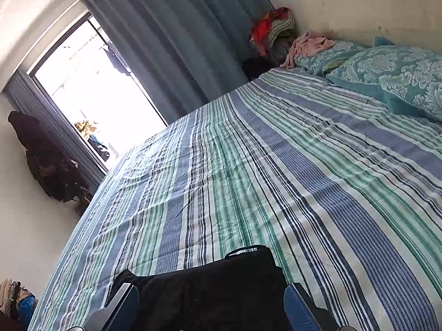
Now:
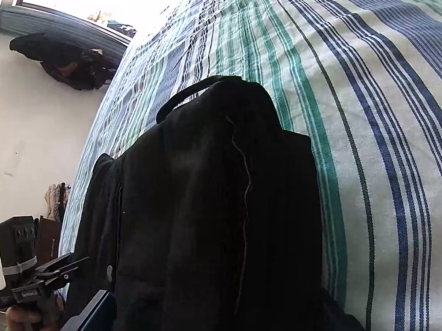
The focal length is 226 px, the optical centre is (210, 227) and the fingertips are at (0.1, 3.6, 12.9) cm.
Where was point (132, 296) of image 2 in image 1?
out of view
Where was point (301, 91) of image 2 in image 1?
[275, 248]
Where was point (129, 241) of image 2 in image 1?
[206, 312]
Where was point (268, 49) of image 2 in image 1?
[253, 219]
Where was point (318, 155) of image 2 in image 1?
[285, 275]
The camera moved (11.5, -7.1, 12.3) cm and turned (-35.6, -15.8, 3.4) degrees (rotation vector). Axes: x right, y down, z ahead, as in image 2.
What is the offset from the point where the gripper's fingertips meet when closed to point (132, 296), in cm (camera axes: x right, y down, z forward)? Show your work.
Match in image 1: out of view, so can't triangulate
Depth ≈ 11.1 cm
Right of the camera ≈ -4.2 cm
Down from the camera ≈ 3.7 cm
From the fingertips = (right, down, depth) - fingertips = (-4.2, 3.7, 11.1) - (0.1, 3.6, 12.9) = (-4.3, 0.1, -1.8) cm
Is that point where the fingertips would close? maybe
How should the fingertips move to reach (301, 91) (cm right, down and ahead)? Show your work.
Match in image 1: (275, 248)
Lens distortion: too large to triangulate
Depth ≈ 12.6 cm
Right of the camera ≈ 6.2 cm
Down from the camera ≈ -9.3 cm
From the fingertips = (right, down, depth) - fingertips = (6.2, -9.3, 12.6) - (0.1, 3.6, 12.9) = (6.1, -12.9, -0.3) cm
Is that point where the fingertips would close? no
